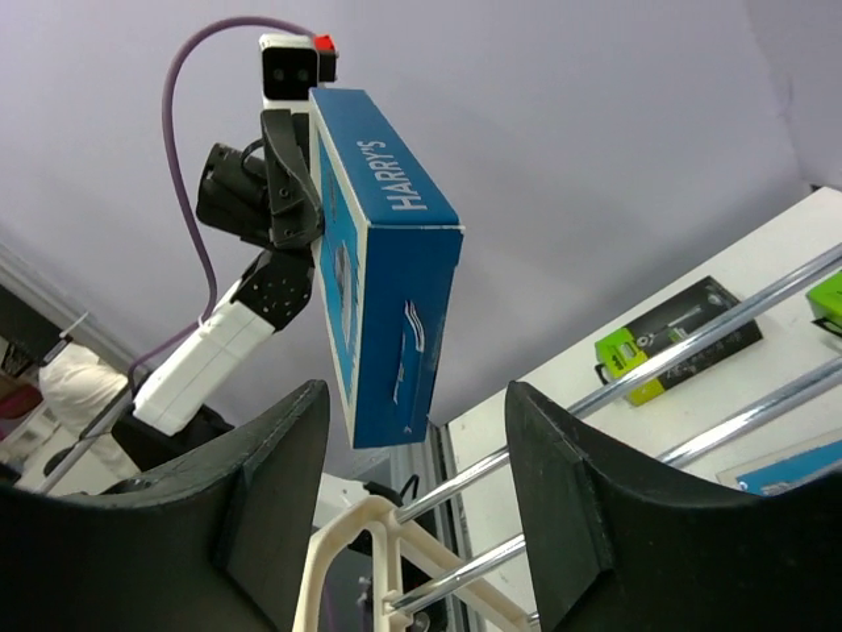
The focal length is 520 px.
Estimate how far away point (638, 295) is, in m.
0.88
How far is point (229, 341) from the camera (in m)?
0.51
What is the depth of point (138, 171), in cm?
72.2
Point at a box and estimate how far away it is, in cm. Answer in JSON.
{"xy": [387, 250], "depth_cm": 17.6}
